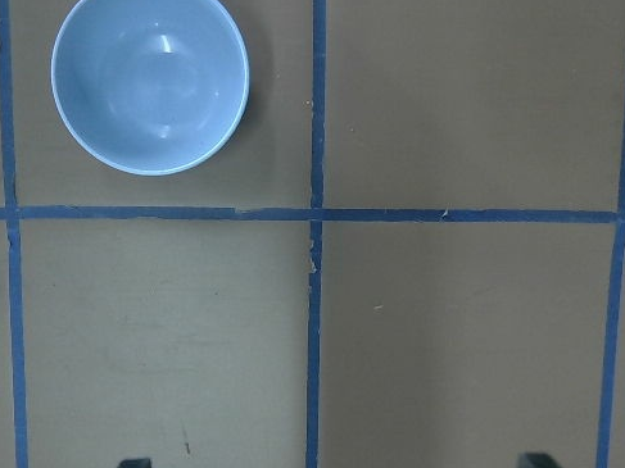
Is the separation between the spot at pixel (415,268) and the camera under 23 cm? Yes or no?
No
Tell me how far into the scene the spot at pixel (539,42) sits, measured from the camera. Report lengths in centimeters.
About 46.6 cm
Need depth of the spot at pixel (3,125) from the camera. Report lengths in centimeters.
About 45.6 cm
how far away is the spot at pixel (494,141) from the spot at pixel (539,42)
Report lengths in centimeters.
About 8.0 cm
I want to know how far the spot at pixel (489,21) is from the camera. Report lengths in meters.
About 0.464 m
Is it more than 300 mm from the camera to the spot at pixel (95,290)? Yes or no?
Yes
